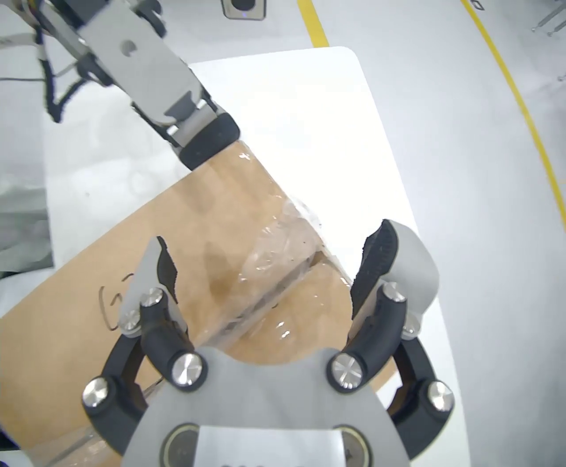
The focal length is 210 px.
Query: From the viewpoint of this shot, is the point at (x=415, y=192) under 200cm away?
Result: Yes.
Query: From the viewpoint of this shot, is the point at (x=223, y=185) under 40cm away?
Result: Yes.
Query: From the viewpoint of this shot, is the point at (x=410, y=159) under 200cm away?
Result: Yes.
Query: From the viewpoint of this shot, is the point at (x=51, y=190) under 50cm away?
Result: Yes.
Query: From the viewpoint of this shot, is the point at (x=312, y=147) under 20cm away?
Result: No.
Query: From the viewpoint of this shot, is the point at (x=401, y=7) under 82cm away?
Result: No.
